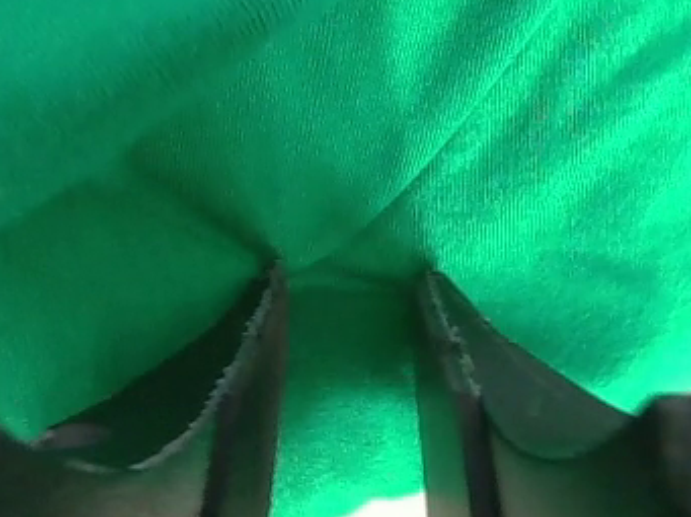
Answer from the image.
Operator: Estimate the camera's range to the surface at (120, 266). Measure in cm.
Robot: 13.6
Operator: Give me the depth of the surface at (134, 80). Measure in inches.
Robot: 4.7
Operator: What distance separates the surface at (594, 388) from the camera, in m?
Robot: 0.171
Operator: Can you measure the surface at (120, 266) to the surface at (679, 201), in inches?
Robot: 4.3
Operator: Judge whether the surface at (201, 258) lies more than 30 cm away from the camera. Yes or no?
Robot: No.
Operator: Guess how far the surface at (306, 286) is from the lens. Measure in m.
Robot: 0.150
